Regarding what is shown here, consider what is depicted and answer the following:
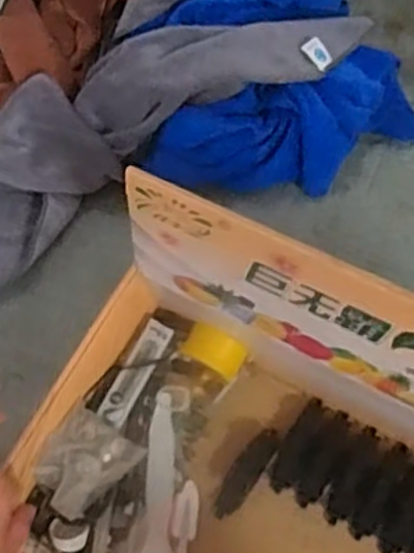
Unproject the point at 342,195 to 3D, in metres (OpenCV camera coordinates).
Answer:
(0.142, -0.086, 0.821)

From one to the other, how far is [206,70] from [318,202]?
0.18 m

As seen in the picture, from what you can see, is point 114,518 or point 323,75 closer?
point 114,518

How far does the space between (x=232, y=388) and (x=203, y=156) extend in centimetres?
23.9

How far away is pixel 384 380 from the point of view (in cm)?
57.5

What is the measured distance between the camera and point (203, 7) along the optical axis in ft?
2.53

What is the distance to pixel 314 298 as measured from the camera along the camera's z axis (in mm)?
529

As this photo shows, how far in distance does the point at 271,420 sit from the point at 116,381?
0.463 feet

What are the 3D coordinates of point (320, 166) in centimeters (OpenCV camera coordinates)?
(11.6, -11.4, 80.0)

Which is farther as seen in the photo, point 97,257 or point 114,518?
point 97,257

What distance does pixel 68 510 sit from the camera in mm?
616

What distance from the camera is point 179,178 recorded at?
31.94 inches

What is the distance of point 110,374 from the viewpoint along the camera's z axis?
67.6 centimetres

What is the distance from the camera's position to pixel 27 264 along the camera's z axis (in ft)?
2.54

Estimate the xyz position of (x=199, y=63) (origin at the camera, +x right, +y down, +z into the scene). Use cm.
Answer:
(-0.7, -21.1, 75.4)

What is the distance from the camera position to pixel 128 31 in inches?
31.19

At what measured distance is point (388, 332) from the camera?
0.52 m

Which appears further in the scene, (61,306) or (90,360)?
(61,306)

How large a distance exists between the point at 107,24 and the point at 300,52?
8.76 inches

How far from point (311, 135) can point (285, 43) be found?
96 millimetres

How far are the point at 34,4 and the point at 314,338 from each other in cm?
51.1
